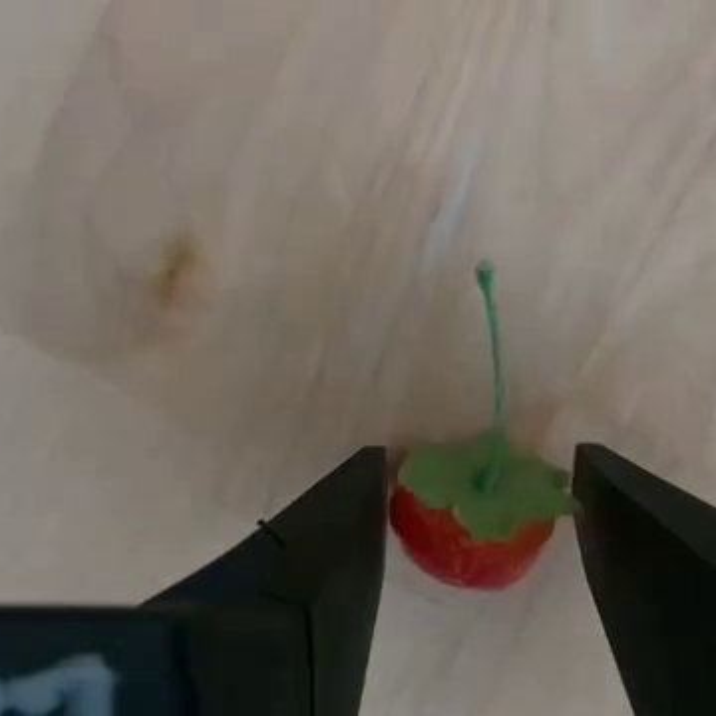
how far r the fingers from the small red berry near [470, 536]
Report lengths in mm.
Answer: 11
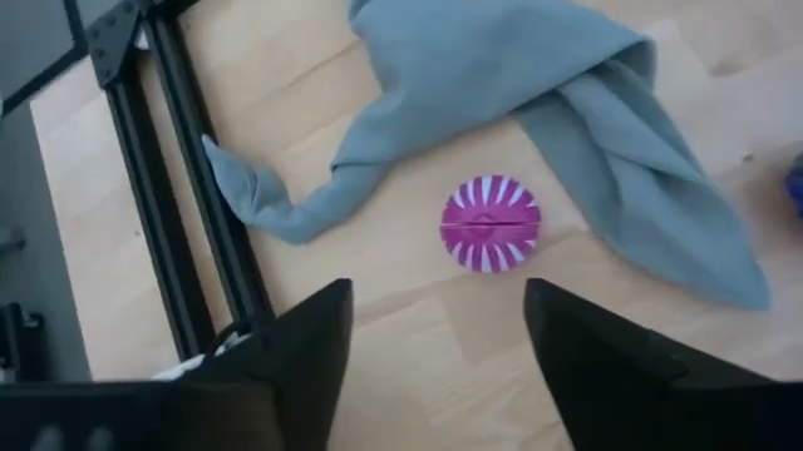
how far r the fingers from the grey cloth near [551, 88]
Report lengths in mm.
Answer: 164
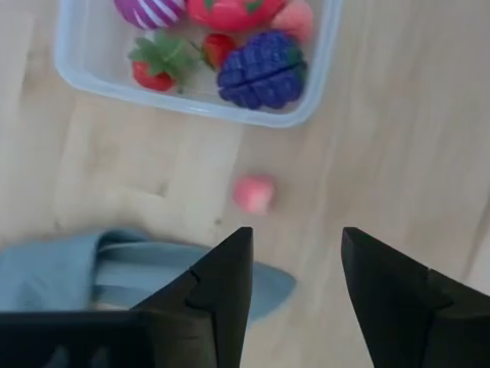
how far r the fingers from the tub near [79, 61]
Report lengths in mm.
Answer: 201
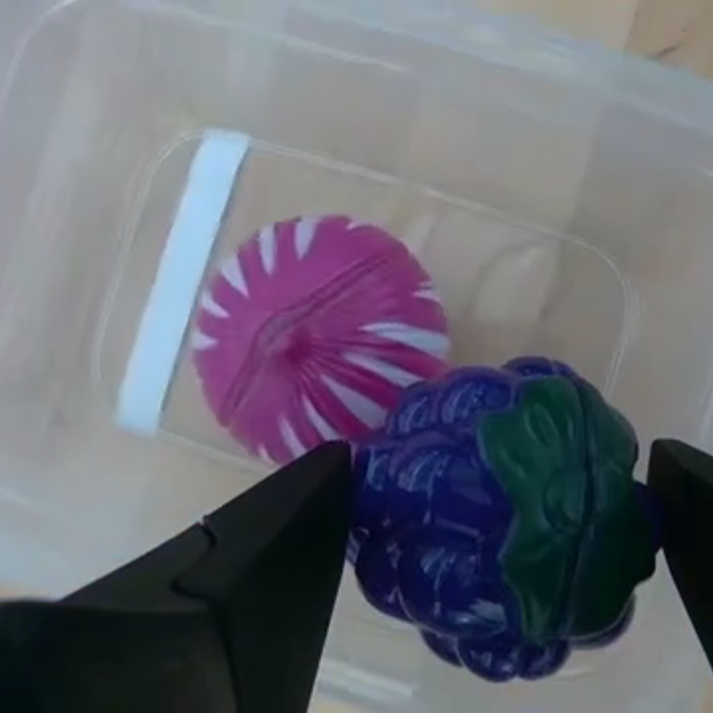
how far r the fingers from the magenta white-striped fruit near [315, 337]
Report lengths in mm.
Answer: 48
